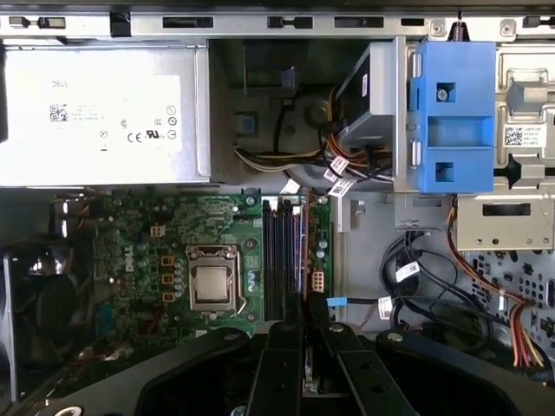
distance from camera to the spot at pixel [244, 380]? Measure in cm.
10.8 cm
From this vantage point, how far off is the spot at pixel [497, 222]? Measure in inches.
7.8 in
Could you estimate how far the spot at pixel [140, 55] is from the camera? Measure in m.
0.192 m
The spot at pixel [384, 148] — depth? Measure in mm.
338 mm
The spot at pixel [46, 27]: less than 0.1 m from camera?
no
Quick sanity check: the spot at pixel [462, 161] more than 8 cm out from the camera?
yes
